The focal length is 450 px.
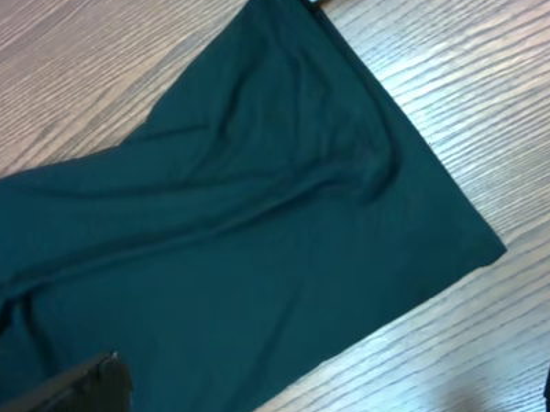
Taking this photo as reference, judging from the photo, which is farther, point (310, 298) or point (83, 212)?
point (83, 212)

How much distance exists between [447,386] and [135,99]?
1.247ft

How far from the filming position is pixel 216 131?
411 millimetres

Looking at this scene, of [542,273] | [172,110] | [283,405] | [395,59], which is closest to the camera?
[542,273]

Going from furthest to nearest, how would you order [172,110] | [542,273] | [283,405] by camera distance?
[172,110], [283,405], [542,273]

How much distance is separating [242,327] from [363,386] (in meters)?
0.12

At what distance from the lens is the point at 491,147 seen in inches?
13.35

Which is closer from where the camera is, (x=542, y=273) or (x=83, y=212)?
(x=542, y=273)

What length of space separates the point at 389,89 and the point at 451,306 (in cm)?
18.8

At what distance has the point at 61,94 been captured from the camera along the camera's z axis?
18.47 inches

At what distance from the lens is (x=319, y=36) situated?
0.38 meters

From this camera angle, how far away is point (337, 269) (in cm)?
37.7

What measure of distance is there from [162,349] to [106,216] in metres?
0.14

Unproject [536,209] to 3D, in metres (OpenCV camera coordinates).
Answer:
(0.207, 0.003, 0.328)

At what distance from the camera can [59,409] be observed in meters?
0.08

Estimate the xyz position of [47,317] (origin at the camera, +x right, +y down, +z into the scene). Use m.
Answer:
(-0.220, 0.110, 0.467)

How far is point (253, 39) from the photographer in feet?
1.32

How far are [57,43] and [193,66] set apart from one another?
0.495 ft

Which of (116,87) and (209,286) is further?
(116,87)

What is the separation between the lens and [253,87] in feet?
1.32

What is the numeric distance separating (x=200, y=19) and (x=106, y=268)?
0.25 metres

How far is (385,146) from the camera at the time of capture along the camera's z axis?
36.4cm

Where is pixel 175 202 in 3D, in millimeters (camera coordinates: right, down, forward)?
(-88, -3, 419)
